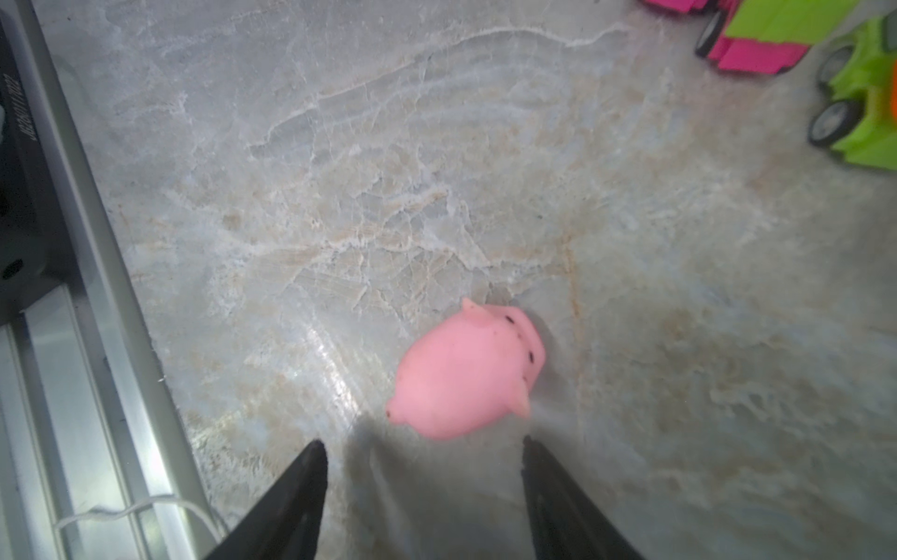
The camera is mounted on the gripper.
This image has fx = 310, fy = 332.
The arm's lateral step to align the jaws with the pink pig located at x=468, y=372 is 13 mm right.
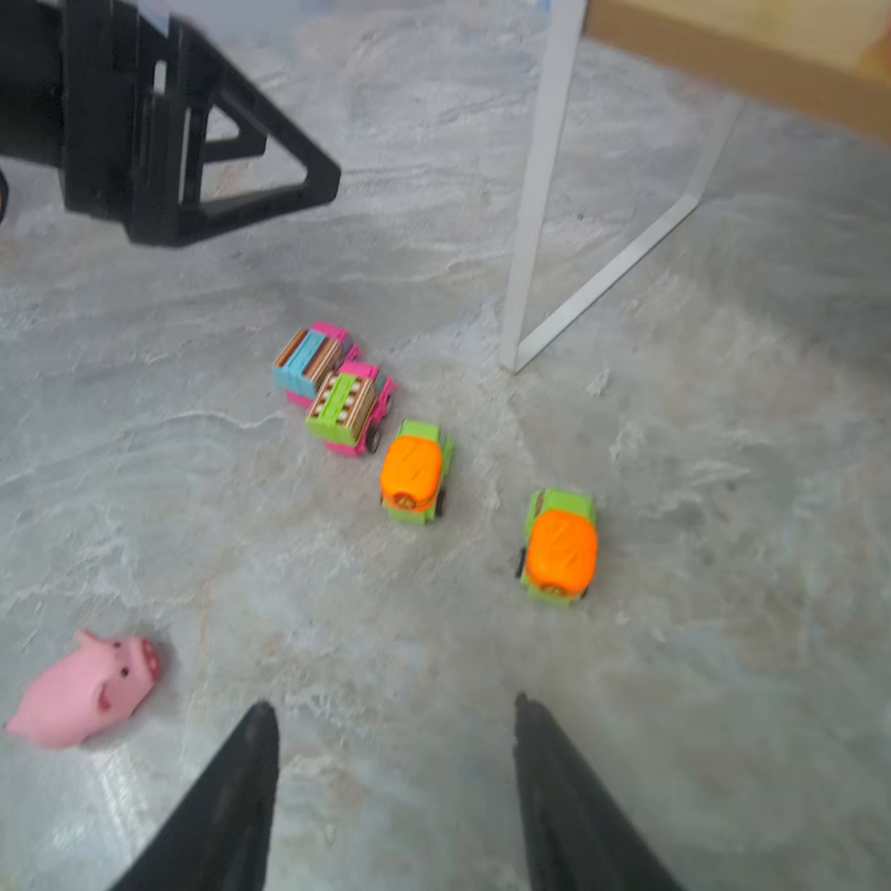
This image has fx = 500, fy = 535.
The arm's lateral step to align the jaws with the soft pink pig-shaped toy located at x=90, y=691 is 110 mm left.
